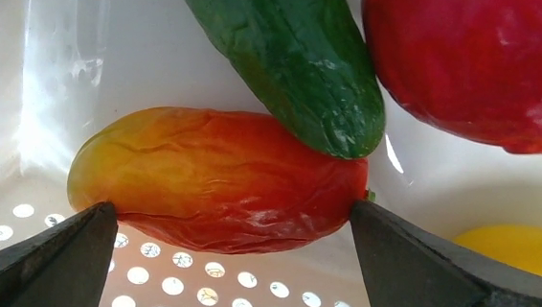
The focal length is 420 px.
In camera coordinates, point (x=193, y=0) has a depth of one hundred sixteen millimetres.
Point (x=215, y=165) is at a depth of one hundred twenty-nine millimetres.
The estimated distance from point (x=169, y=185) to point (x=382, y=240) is sixty-six millimetres.
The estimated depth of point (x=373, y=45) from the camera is one hundred nine millimetres.
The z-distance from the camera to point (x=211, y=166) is one hundred twenty-nine millimetres.
